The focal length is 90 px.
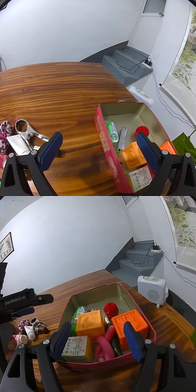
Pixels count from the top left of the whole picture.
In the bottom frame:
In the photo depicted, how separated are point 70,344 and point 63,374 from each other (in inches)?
3.15

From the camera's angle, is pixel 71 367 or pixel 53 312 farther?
pixel 53 312

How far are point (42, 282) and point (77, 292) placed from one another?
71.78 inches

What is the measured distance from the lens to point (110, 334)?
16.7 centimetres

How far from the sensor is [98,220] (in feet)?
4.734

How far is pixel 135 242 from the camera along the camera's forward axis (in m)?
1.644

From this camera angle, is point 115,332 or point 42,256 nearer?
point 115,332

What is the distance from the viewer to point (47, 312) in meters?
0.387

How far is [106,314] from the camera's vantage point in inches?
9.45

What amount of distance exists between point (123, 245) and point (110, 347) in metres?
2.011

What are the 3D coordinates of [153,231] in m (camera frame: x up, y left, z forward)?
(0.911, -0.802, 0.931)

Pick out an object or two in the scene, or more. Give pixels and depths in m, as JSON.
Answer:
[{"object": "medicine box", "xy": [76, 348], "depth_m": 0.137}, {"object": "white heater", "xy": [151, 289], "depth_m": 0.598}, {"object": "pink curler", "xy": [104, 343], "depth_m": 0.144}]

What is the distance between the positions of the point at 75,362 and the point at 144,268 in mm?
1251

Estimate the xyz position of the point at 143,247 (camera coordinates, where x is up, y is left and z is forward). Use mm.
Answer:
(866, -843, 1423)

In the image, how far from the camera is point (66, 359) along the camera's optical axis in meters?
0.132

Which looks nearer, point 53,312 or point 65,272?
point 53,312

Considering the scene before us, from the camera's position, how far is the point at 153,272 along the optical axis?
1.077m

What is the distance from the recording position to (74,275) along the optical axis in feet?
6.242
